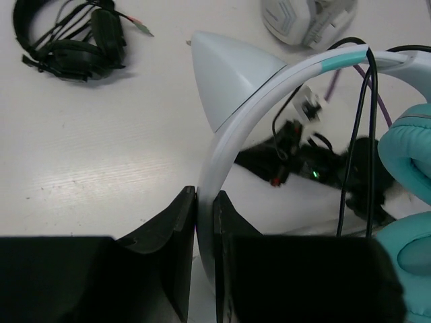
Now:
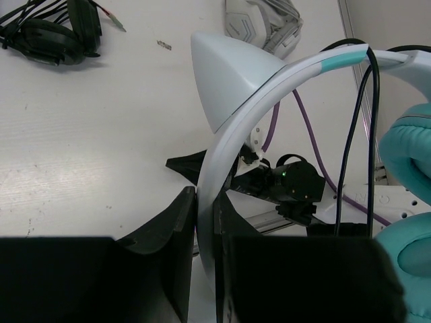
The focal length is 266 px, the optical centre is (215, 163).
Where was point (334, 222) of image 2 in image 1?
hidden
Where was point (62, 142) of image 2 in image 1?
[97, 157]
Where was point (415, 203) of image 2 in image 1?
out of view
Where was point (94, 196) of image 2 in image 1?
[129, 210]
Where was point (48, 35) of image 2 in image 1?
[72, 54]
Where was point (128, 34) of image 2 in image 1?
[156, 38]
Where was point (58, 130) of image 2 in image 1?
[92, 145]
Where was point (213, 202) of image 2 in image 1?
on the gripper
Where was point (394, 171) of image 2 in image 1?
moved
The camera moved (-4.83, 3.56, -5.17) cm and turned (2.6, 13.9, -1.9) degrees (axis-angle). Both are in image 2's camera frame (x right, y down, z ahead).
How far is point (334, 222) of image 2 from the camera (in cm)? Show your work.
Same point in image 1: hidden, so can't triangulate
Depth by eye ≈ 41.3 cm
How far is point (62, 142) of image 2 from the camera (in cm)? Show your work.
Same point in image 1: (97, 157)
Lens distortion: small
Corrected for the turn = (97, 157) rotated by (-2.6, -13.9, 1.9) degrees = (9, 163)
Disparity in x = 9 − 62 = -53 px
Pixels from centre = 9 − 215 = -206 px
Depth = (focal length × move right − pixels from centre × move ahead) / disparity = (266 × (-4.83) − (-206) × (-5.17)) / (-53) = (-1284.78 − 1065.02) / (-53) = -2349.8 / (-53) = 44.3 cm
